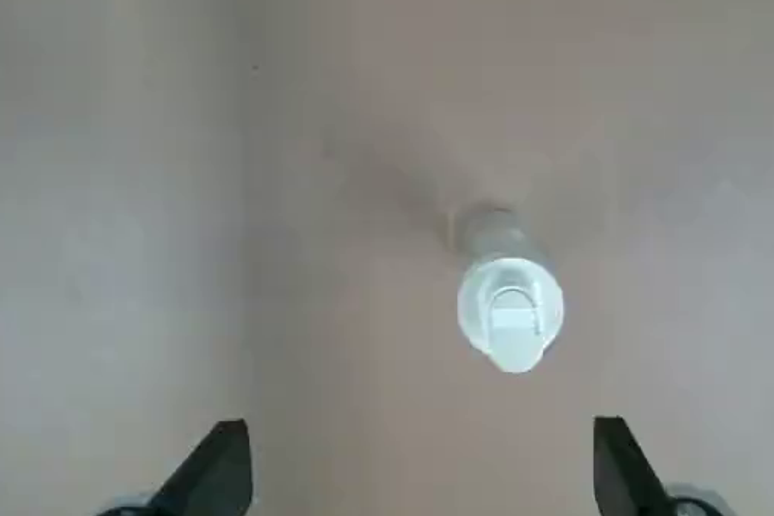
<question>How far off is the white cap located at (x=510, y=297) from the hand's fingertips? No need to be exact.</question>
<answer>15 centimetres</answer>
